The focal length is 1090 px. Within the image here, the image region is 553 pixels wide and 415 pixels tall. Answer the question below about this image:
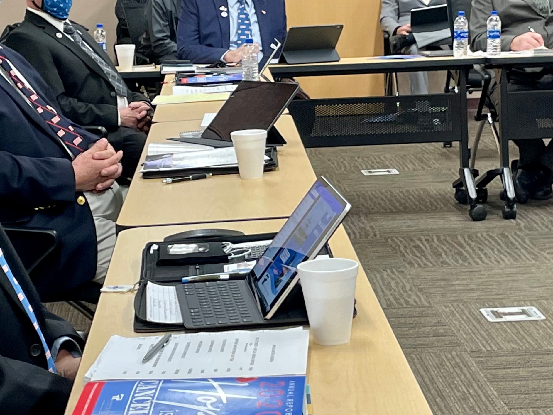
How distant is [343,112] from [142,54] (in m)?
3.09

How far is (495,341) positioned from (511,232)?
57.1 inches

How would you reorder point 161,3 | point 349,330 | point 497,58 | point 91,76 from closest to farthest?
point 349,330, point 91,76, point 497,58, point 161,3

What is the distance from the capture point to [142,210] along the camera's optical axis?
234cm

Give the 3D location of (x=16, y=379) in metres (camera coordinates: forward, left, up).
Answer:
(1.55, 0.37, -0.24)

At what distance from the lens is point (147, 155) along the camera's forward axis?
291cm

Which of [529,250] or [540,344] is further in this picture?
[529,250]

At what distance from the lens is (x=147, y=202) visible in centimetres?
242

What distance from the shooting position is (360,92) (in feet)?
28.7

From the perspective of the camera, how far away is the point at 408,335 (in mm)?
3535

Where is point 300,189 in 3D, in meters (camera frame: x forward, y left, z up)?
(2.47, -0.05, 0.04)

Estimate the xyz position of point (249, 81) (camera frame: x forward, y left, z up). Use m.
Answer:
(3.77, 0.09, 0.44)

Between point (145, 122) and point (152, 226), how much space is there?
2.21 meters

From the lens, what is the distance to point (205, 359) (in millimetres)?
1425

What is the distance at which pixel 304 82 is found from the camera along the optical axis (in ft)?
27.3

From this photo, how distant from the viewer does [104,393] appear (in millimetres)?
1326

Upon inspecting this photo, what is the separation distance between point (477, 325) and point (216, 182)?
1.37 m

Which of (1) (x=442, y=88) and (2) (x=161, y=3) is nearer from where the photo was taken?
(2) (x=161, y=3)

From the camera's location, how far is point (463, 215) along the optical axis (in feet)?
17.0

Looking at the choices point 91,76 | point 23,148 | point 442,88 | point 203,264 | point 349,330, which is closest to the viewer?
point 349,330

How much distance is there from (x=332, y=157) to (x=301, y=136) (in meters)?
2.06

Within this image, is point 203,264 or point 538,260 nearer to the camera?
point 203,264

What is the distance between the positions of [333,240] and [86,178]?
108 centimetres
